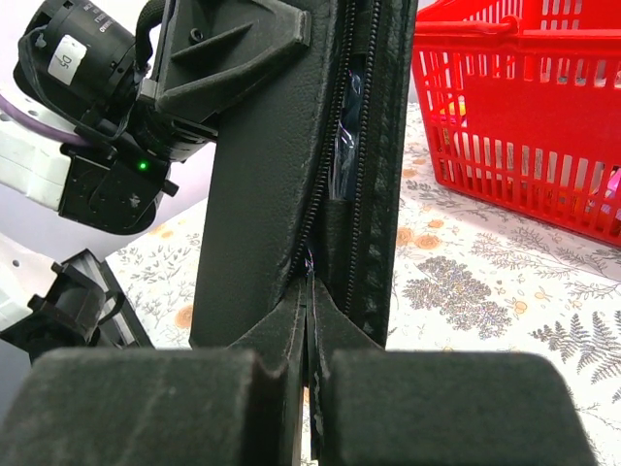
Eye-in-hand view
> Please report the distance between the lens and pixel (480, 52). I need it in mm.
389
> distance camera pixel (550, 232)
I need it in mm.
465
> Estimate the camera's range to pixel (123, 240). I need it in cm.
71.7
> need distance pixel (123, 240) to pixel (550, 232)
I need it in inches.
27.4
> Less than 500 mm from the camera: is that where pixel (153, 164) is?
Yes.
